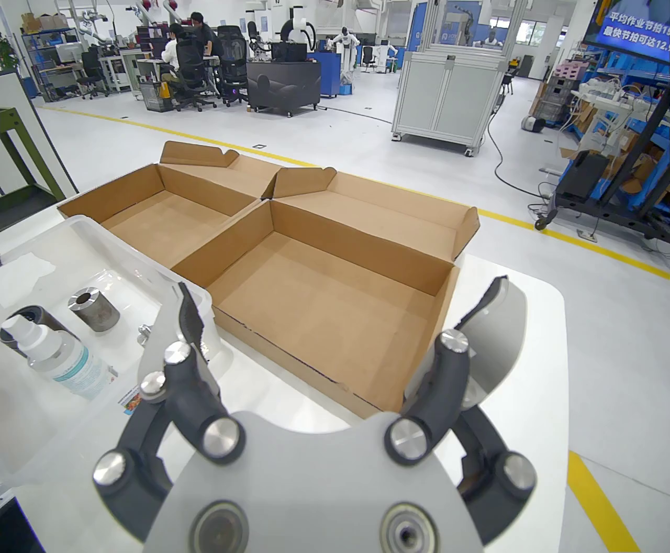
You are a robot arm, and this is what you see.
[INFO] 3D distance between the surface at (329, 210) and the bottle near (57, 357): 390mm.
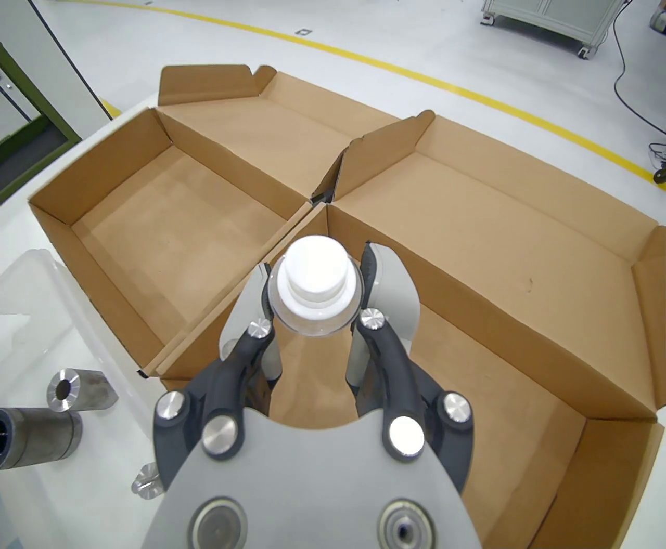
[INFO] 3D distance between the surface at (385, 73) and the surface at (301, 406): 2033mm.
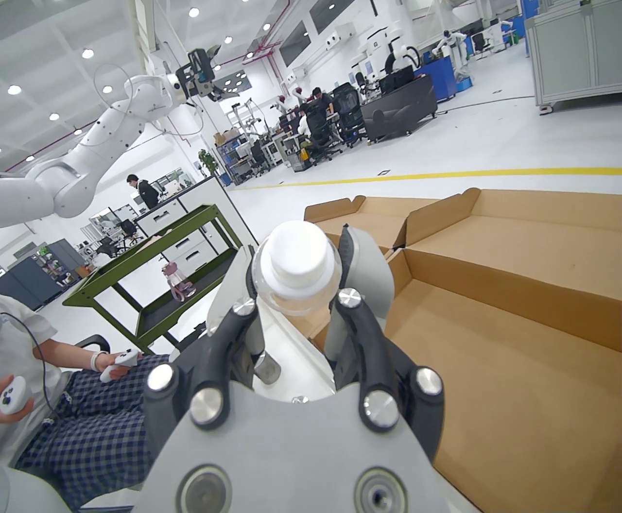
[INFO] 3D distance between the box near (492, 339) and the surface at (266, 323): 381mm.
